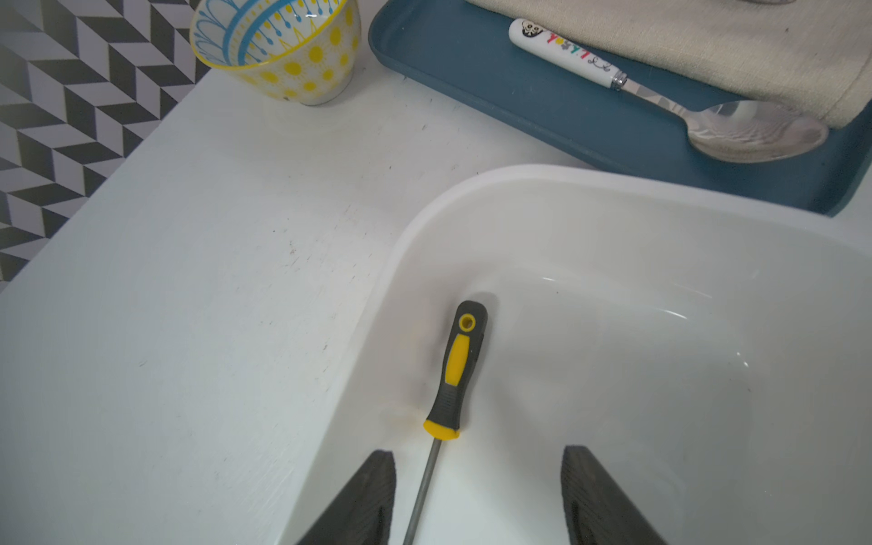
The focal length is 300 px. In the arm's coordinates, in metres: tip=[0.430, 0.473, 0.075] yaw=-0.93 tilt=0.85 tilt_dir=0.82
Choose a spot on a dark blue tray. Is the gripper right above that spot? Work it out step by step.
Dark blue tray: at (443, 42)
Spot straight below the gripper: (485, 442)
Gap right in the image ≈ -0.024 m
Gap up in the image ≈ 0.255 m
Image right, in the arm's axes = (cos(yaw), sin(yaw)) = (cos(-0.93), sin(-0.93)) = (0.598, -0.802)
Image up, in the arm's axes = (-sin(yaw), cos(yaw)) = (0.802, 0.598)
Move = gap right × image right + gap up × image up = -0.024 × (0.598, -0.802) + 0.255 × (0.802, 0.598) = (0.190, 0.172) m
New position = tip + move = (0.430, 0.473) + (0.190, 0.172) = (0.620, 0.645) m
Length of the move = √(0.190² + 0.172²) = 0.256 m
Lined up (within 0.02 m)? 0.256 ≥ 0.02, so no
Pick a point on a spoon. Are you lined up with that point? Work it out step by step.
Spoon: at (743, 131)
Spot straight below the gripper: (485, 442)
Gap right in the image ≈ 0.132 m
Gap up in the image ≈ 0.136 m
Image right, in the arm's axes = (cos(yaw), sin(yaw)) = (cos(-0.93), sin(-0.93)) = (0.598, -0.802)
Image up, in the arm's axes = (-sin(yaw), cos(yaw)) = (0.802, 0.598)
Move = gap right × image right + gap up × image up = 0.132 × (0.598, -0.802) + 0.136 × (0.802, 0.598) = (0.188, -0.025) m
New position = tip + move = (0.430, 0.473) + (0.188, -0.025) = (0.618, 0.448) m
Length of the move = √(0.188² + (-0.025)²) = 0.190 m
Lined up (within 0.02 m)? 0.190 ≥ 0.02, so no
